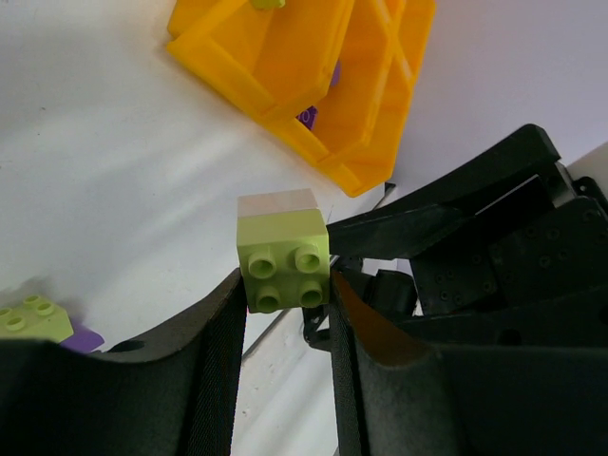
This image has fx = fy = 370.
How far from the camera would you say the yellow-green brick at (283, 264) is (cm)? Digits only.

12.8

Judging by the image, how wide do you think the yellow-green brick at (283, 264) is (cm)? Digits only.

3.0

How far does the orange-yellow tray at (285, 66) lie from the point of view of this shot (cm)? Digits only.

34.7

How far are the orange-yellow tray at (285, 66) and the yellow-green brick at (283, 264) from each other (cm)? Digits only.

27.5

